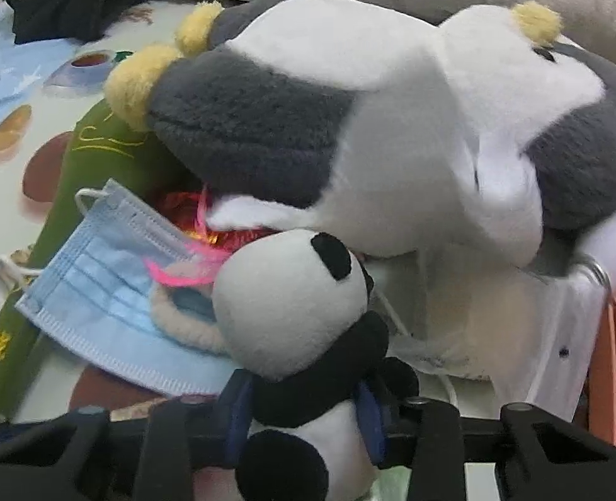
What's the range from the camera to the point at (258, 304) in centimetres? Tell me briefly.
It's 13.6 cm away.
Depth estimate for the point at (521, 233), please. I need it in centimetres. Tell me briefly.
20.7 cm.
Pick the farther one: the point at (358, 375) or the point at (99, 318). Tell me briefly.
The point at (99, 318), by depth.
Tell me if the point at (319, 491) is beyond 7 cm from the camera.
yes
